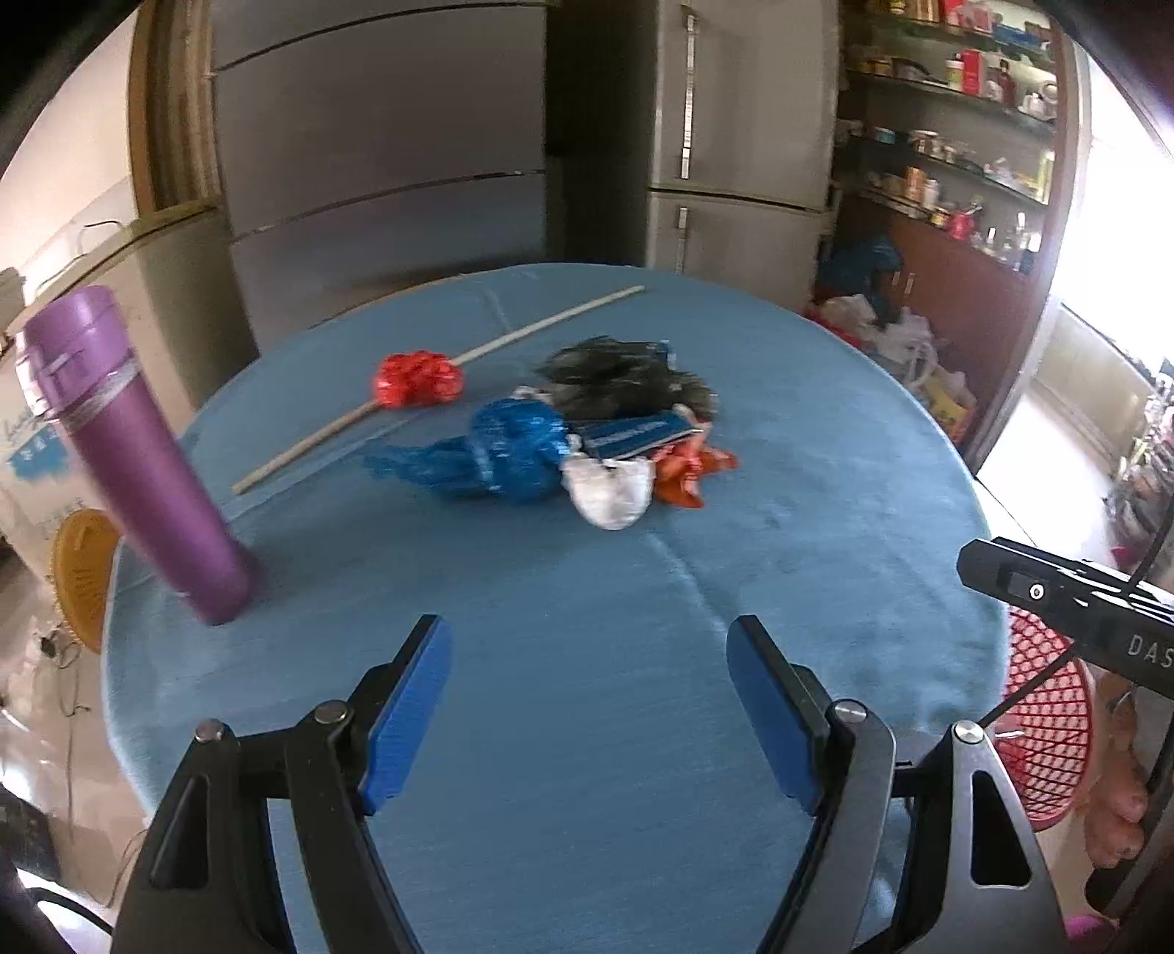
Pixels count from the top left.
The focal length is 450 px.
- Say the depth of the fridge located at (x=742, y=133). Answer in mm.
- Roughly 671 mm
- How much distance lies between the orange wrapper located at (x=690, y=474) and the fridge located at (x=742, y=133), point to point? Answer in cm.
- Roughly 89.1 cm
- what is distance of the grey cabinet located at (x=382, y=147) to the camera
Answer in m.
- Roughly 0.494 m
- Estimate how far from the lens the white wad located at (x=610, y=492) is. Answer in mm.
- Roughly 247 mm
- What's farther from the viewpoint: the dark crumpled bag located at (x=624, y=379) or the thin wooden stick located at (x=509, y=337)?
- The thin wooden stick
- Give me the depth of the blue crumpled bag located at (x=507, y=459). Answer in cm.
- Roughly 25.7 cm
